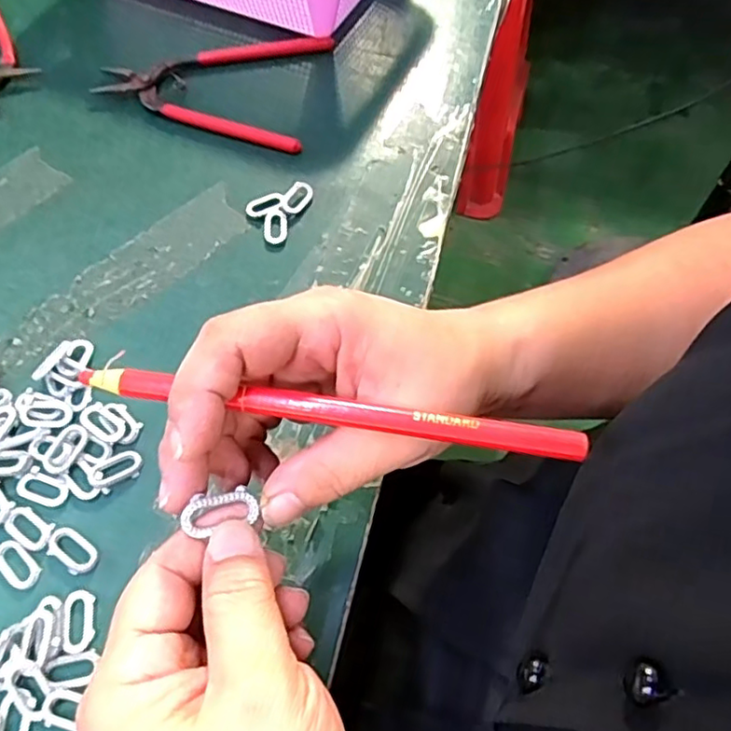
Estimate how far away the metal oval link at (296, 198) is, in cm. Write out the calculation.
Edges: (309, 184), (285, 212)
True span across the view ≈ 2.3 cm
Apparent span = √((309 - 285)² + (212 - 184)²) = 37 px
Focal length ≈ 620 px
Distance = focal length · true span / apparent span = 620 · 2.3 / 37 = 38.5 cm
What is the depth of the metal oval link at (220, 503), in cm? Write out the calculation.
Edges: (179, 524), (258, 502)
True span across the view ≈ 2.7 cm
Apparent span = √((258 - 179)² + (524 - 502)²) = 82 px
Distance = focal length · true span / apparent span = 620 · 2.7 / 82 = 20.4 cm
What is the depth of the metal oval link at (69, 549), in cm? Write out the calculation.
Edges: (51, 534), (93, 567)
True span across the view ≈ 2.4 cm
Apparent span = √((93 - 51)² + (567 - 534)²) = 53 px
Distance = focal length · true span / apparent span = 620 · 2.4 / 53 = 28.1 cm
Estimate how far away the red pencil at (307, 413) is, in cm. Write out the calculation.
Edges: (79, 373), (587, 449)
True span across the view ≈ 16.6 cm
Apparent span = √((587 - 79)² + (449 - 373)²) = 514 px
Distance = focal length · true span / apparent span = 620 · 16.6 / 514 = 20.0 cm
